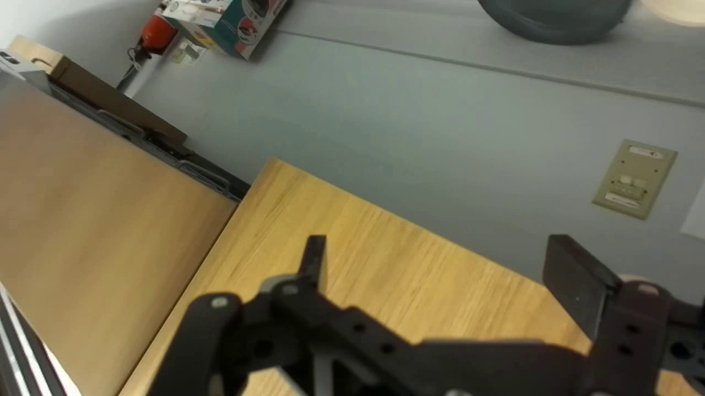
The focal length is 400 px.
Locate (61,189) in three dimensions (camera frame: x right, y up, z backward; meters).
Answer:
(-0.241, 0.007, -0.334)

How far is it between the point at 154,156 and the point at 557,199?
576mm

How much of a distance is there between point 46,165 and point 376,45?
785 millimetres

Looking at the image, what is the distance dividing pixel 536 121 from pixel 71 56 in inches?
59.28

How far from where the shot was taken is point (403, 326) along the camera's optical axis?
0.30 meters

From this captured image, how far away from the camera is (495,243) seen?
0.66 m

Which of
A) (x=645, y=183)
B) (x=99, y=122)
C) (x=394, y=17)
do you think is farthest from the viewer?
(x=394, y=17)

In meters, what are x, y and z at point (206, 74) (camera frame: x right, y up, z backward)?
(-0.461, 0.388, -1.263)

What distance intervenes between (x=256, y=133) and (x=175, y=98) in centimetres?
43.7

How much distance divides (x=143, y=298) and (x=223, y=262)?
8.9 cm

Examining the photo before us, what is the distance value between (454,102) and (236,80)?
67.7 cm

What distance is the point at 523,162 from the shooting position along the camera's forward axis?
0.69 meters

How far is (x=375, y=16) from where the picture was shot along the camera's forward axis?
1.00 metres

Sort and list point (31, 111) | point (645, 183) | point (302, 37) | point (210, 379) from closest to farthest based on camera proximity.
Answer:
point (210, 379) < point (31, 111) < point (645, 183) < point (302, 37)

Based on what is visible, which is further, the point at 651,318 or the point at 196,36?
the point at 196,36

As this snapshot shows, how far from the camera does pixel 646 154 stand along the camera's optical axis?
608 millimetres

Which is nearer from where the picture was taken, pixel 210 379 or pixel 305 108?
pixel 210 379

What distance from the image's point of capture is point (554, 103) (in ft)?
2.32

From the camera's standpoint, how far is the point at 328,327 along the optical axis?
0.09 meters

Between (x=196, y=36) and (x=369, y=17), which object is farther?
(x=196, y=36)

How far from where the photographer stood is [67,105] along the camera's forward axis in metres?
0.32

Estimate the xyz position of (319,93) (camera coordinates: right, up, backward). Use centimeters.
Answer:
(-8.6, 25.8, -99.3)

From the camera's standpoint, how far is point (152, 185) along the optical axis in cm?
39.0
